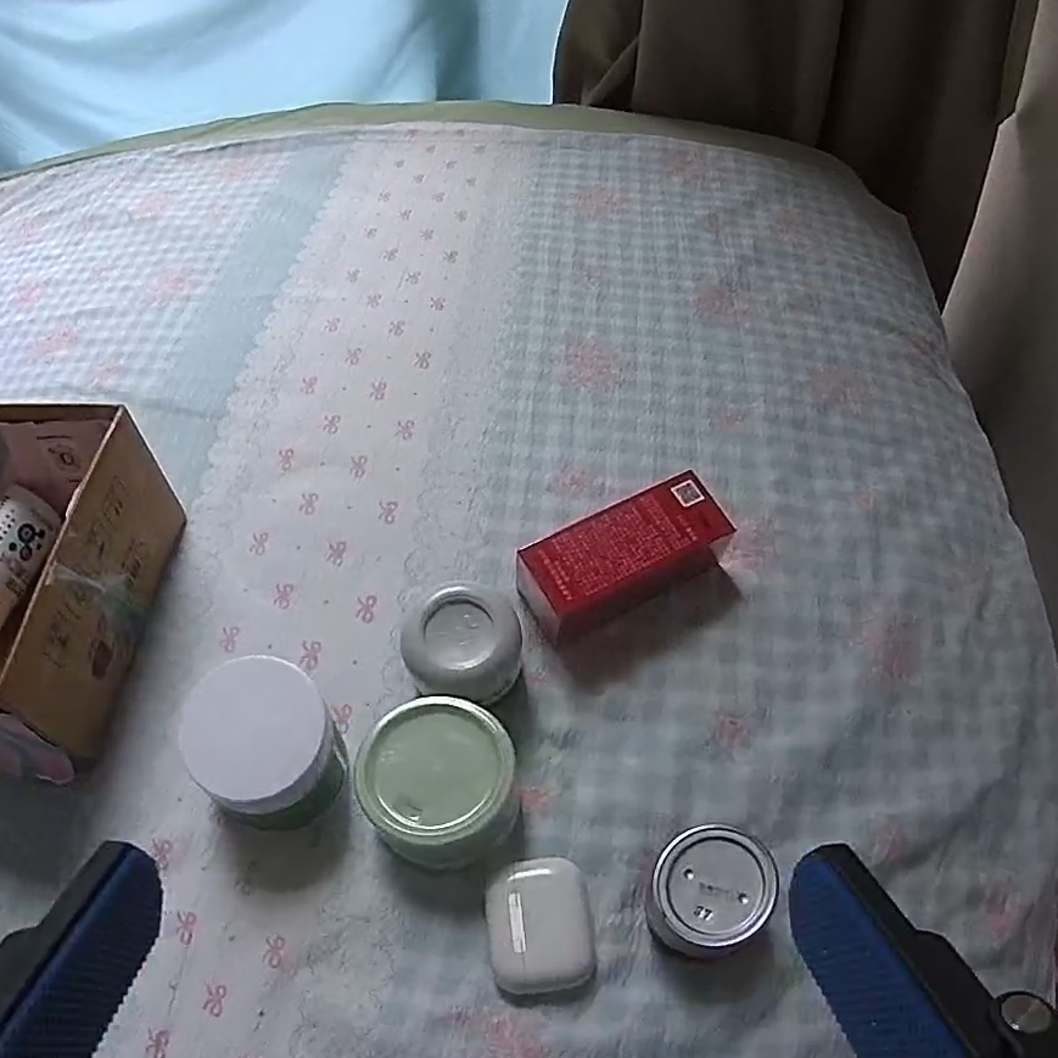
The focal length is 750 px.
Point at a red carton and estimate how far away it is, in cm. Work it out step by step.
Location: (606, 563)
Edge pixels: (602, 510), (646, 598)
Size in the image = sqrt((646 - 602)^2 + (598 - 510)^2) = 98 px
Actual size ≈ 4.7 cm
Distance = focal length * actual size / size in the image = 750 * 4.7 / 98 = 36.0 cm
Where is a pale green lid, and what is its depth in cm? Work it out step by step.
Location: (438, 761)
Edge pixels: (434, 698), (434, 866)
Size in the image = 866 - 698 = 168 px
Actual size ≈ 7.2 cm
Distance = focal length * actual size / size in the image = 750 * 7.2 / 168 = 32.1 cm
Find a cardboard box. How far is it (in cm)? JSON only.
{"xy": [32, 700], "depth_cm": 29.6}
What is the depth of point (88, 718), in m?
0.35
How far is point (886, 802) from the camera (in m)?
0.31
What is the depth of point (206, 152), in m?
0.64
